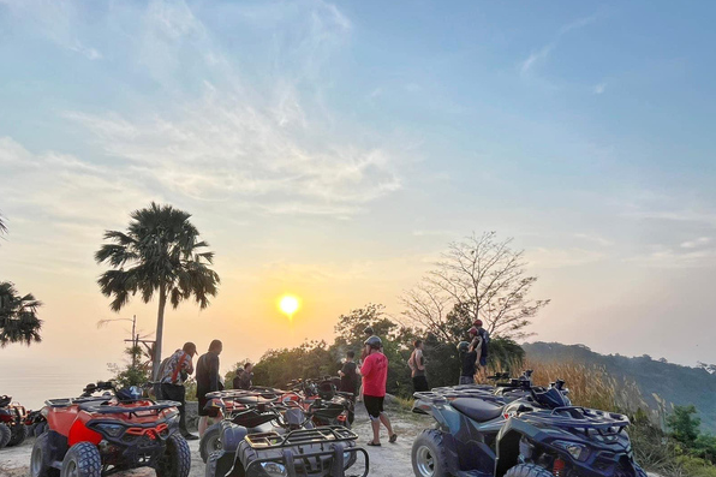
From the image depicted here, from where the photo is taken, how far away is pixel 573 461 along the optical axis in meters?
4.08

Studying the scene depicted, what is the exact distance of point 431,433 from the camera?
5704 millimetres

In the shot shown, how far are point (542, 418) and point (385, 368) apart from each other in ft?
14.2

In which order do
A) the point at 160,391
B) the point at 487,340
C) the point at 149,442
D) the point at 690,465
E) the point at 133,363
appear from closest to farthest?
the point at 149,442 < the point at 690,465 < the point at 160,391 < the point at 487,340 < the point at 133,363

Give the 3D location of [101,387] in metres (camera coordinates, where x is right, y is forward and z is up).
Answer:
(-3.69, 6.59, -2.15)

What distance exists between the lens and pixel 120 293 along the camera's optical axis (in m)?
22.8

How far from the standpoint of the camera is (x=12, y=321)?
79.1ft

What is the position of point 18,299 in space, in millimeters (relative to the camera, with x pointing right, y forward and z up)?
(-18005, 24341, -3301)

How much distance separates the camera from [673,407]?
30.3 feet

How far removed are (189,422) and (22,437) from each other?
408cm

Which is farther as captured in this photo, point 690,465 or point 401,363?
point 401,363

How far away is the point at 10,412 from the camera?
37.6 ft

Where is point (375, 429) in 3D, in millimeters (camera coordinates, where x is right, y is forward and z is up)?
(311, 8525, -3511)

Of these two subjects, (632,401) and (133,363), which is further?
(133,363)

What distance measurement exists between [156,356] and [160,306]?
240 cm

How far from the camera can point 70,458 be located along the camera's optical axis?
5.18 m

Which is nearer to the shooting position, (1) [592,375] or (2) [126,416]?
(2) [126,416]

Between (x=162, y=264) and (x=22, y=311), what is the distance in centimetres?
879

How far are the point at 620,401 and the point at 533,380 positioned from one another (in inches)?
70.2

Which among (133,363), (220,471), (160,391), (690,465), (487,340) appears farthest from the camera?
(133,363)

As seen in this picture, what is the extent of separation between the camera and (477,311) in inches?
794

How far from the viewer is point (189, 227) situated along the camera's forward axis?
80.3 feet

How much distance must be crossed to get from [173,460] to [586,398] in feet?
25.6
